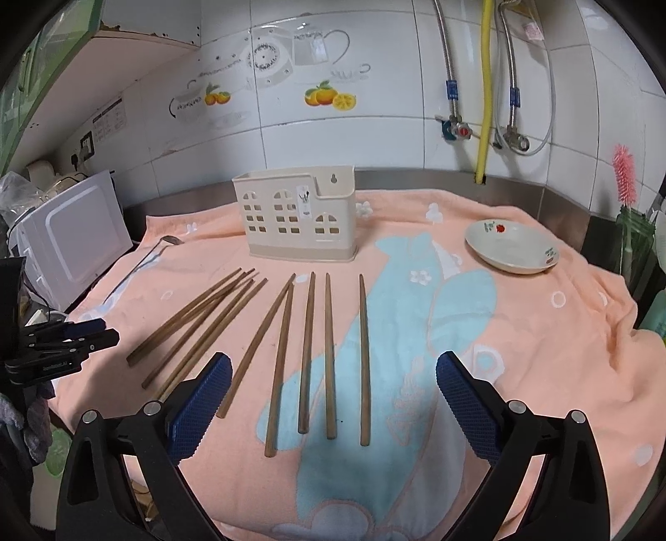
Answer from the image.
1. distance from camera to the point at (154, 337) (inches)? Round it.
Around 11 in
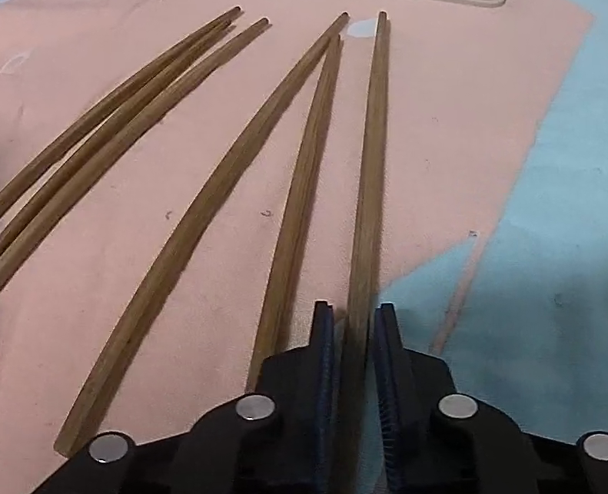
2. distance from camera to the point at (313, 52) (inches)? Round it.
Around 8 in
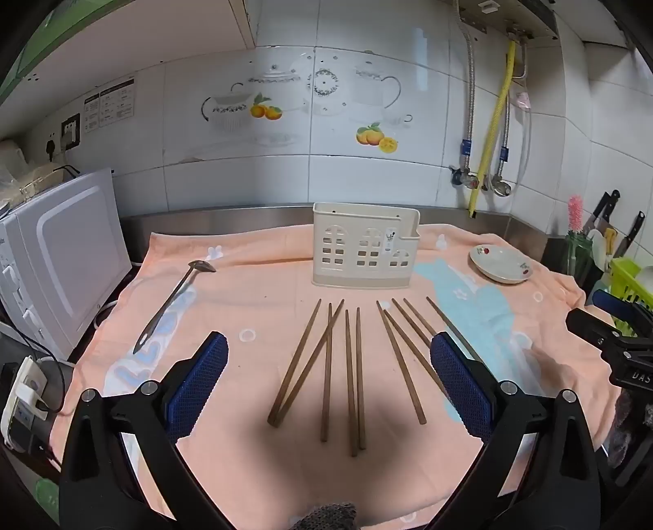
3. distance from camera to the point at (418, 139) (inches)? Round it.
Around 20 in
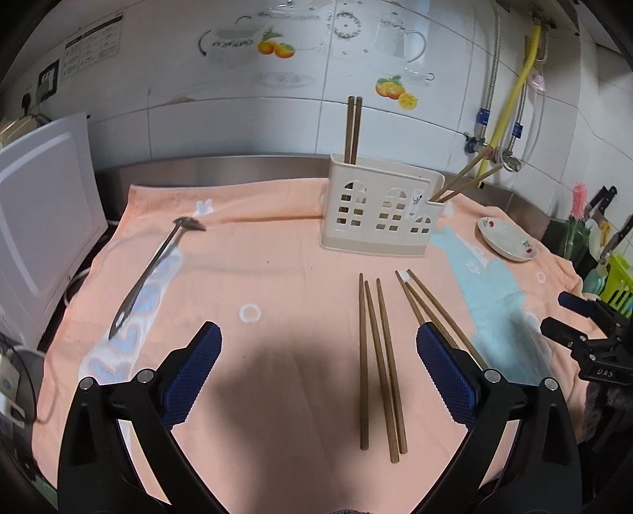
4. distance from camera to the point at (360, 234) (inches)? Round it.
Around 15 in
